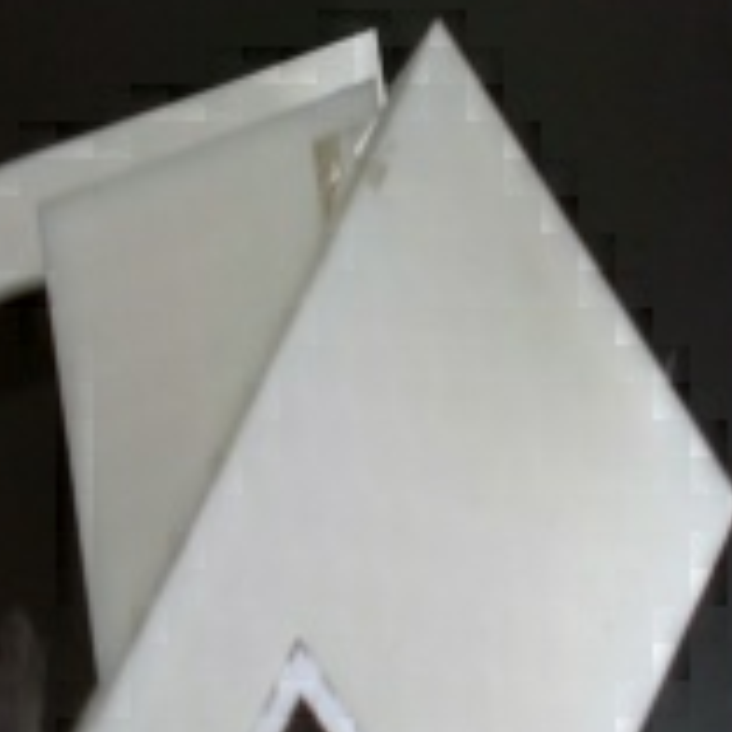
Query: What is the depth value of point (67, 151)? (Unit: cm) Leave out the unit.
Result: 22.0
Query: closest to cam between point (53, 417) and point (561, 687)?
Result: point (561, 687)
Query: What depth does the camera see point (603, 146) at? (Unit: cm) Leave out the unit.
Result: 27.6
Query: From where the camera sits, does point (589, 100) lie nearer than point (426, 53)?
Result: No.
